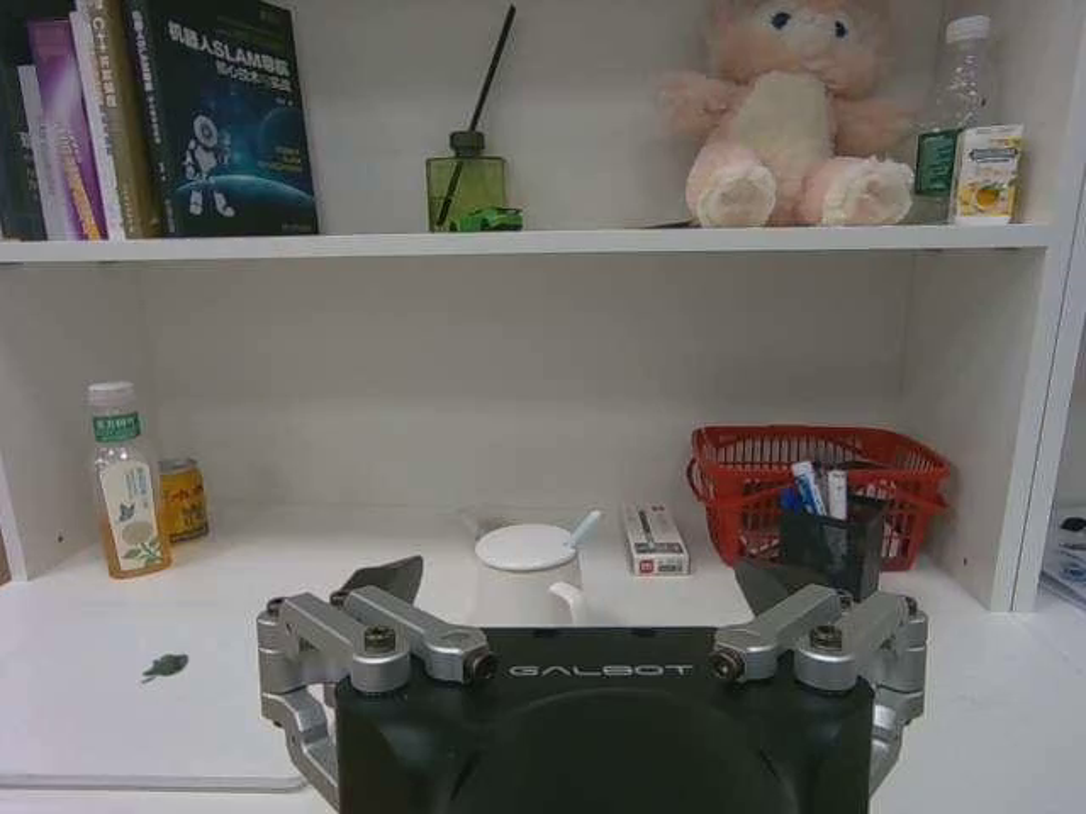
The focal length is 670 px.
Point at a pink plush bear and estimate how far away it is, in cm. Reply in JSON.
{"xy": [786, 109], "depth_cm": 64.1}
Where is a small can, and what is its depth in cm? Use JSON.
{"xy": [182, 482], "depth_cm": 77.1}
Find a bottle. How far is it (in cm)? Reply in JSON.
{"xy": [126, 473], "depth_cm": 68.0}
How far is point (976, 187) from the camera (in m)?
0.559
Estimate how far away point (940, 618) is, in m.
0.605
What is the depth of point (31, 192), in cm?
67.7
